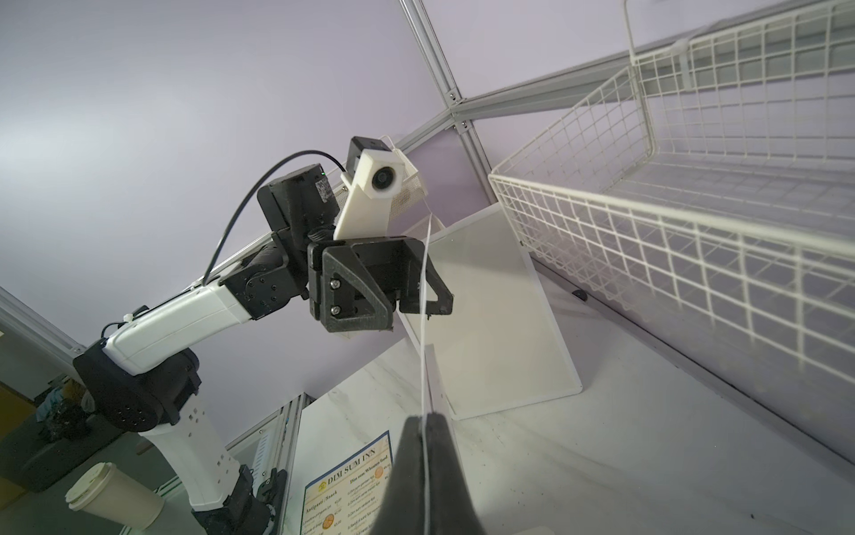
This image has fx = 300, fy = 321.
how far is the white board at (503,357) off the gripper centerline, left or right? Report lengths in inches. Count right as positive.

+5.1

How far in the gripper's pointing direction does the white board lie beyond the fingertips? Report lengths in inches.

12.1

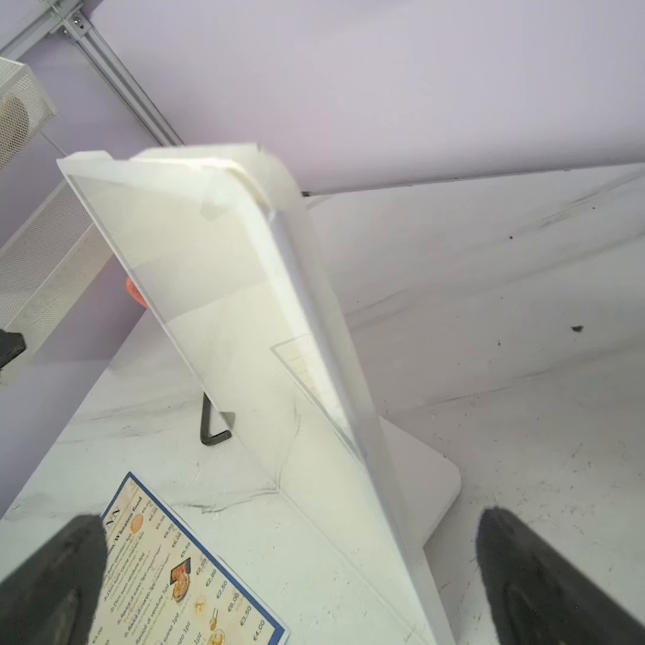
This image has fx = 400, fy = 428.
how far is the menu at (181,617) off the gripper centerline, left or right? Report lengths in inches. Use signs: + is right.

-3.8

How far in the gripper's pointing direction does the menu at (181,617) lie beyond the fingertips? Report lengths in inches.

5.6

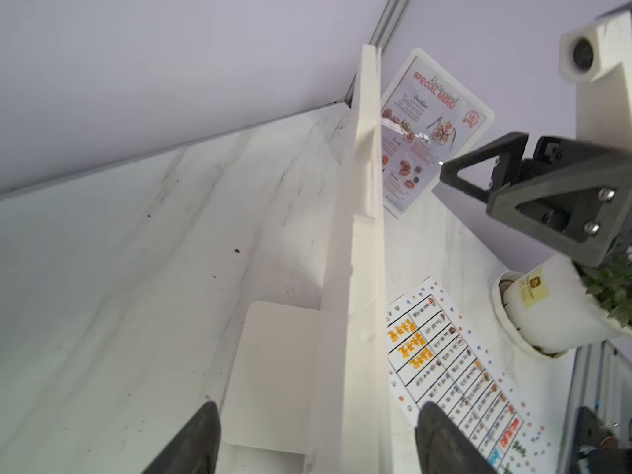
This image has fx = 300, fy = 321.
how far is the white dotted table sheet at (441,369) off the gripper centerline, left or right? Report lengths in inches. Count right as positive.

+6.9

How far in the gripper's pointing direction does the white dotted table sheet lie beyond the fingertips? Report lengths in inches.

10.1

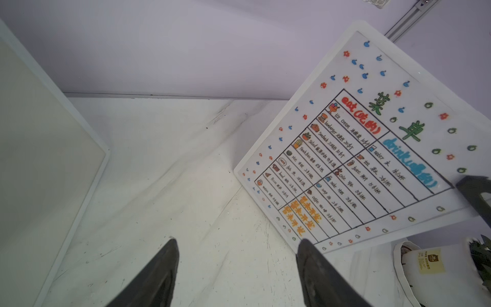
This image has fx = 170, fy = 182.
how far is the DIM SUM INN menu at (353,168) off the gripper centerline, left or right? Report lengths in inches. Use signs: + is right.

+6.1

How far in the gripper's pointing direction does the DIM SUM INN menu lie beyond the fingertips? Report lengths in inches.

5.5

